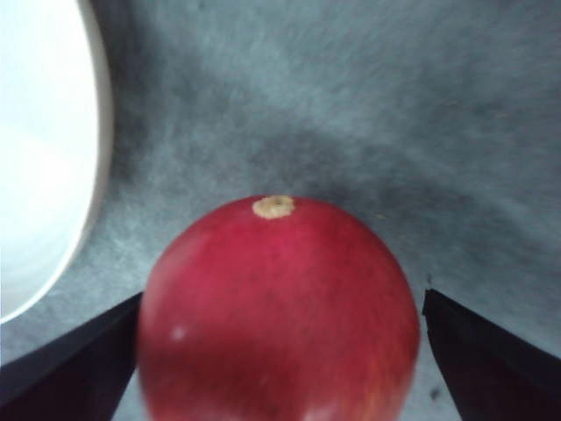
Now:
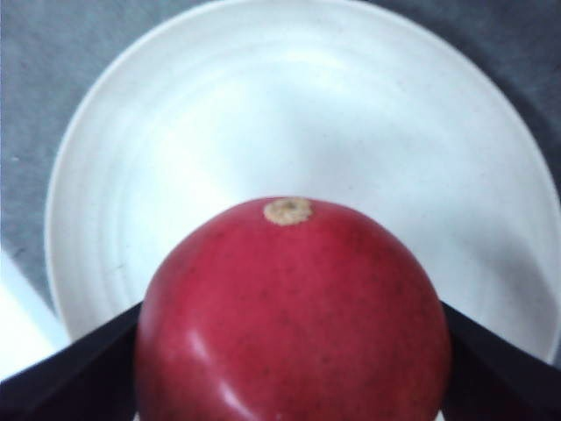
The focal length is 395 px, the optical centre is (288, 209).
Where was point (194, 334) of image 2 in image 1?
moved
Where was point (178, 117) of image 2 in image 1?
out of view
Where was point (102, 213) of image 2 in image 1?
out of view
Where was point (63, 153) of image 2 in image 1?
out of view
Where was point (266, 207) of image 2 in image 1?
moved
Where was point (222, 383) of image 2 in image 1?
moved
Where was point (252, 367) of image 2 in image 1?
moved
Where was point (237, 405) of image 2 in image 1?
moved
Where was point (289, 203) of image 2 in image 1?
moved
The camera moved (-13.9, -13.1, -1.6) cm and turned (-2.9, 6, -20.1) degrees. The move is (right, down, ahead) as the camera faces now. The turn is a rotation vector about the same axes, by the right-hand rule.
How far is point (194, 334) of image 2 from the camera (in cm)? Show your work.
Same point in image 1: it moved, so can't triangulate
Estimated depth ≈ 7.4 cm
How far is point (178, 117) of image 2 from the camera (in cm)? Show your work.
Same point in image 1: out of view, so can't triangulate
Estimated depth ≈ 17.5 cm
